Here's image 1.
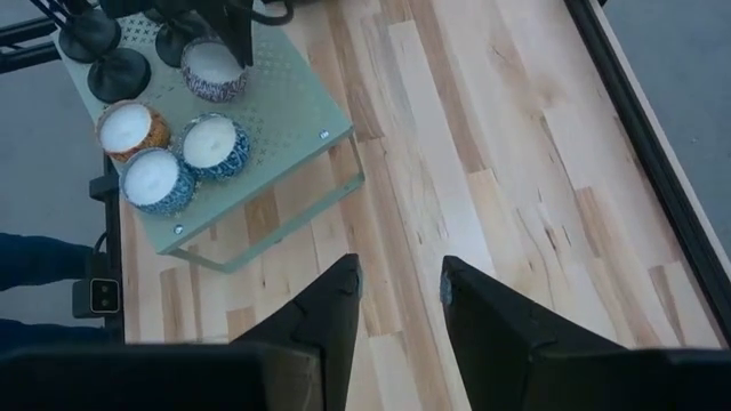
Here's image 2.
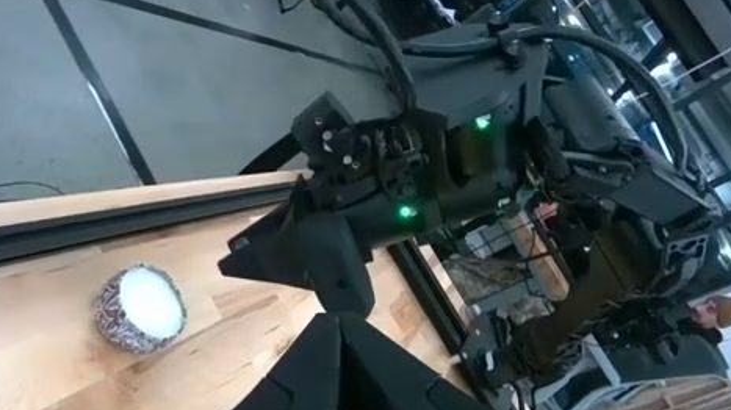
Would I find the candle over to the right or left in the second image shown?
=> left
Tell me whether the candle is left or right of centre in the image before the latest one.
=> left
